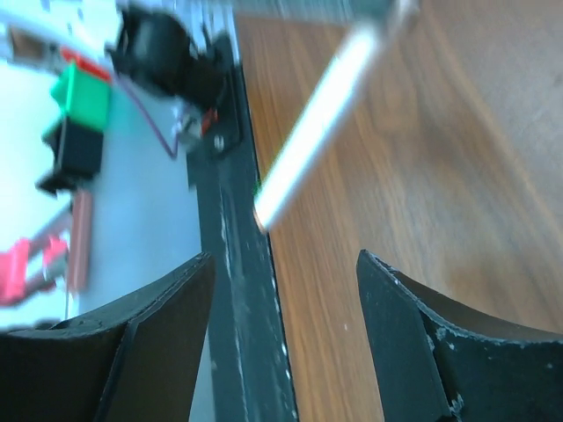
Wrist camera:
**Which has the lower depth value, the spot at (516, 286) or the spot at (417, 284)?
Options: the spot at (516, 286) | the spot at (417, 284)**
the spot at (417, 284)

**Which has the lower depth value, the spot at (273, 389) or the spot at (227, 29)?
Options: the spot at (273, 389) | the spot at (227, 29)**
the spot at (273, 389)

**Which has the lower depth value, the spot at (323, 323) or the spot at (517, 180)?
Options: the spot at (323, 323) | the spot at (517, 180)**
the spot at (517, 180)

